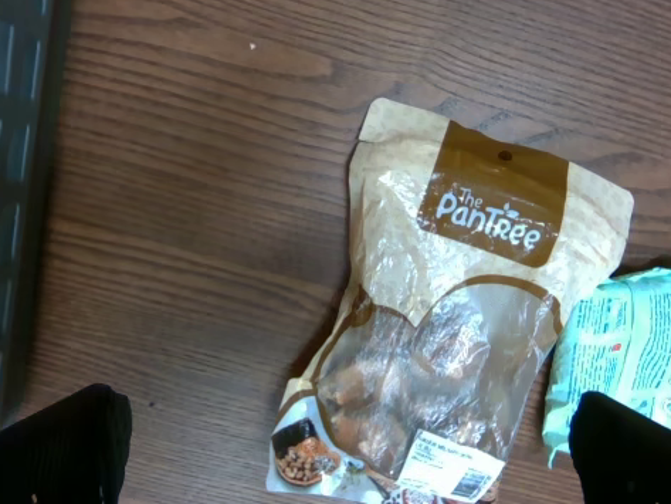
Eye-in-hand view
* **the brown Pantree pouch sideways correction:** 0.075 m right
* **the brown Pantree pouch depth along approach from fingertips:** 0.146 m
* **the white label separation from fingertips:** 0.187 m
